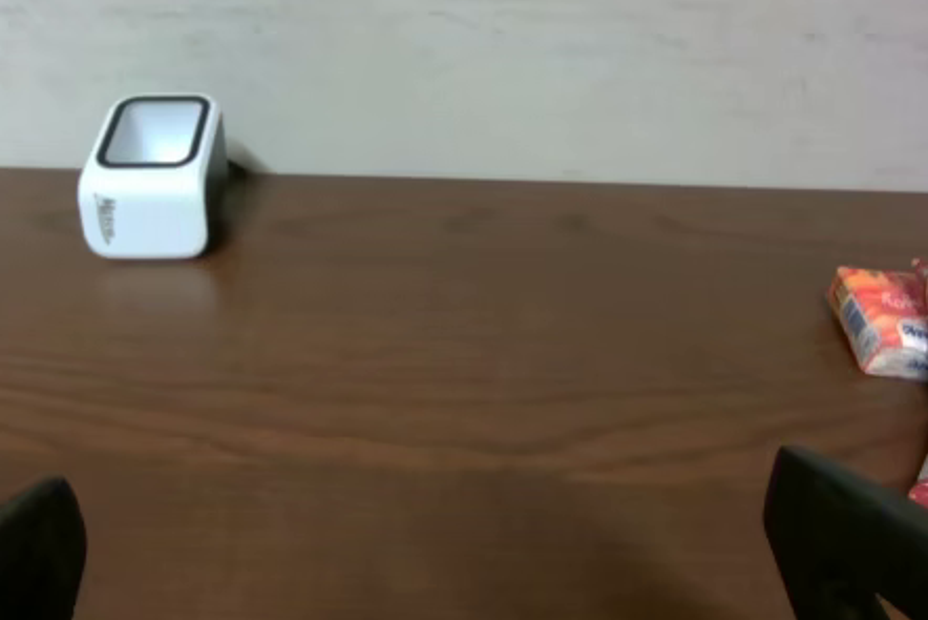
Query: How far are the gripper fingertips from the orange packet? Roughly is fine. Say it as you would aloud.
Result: forty-one centimetres
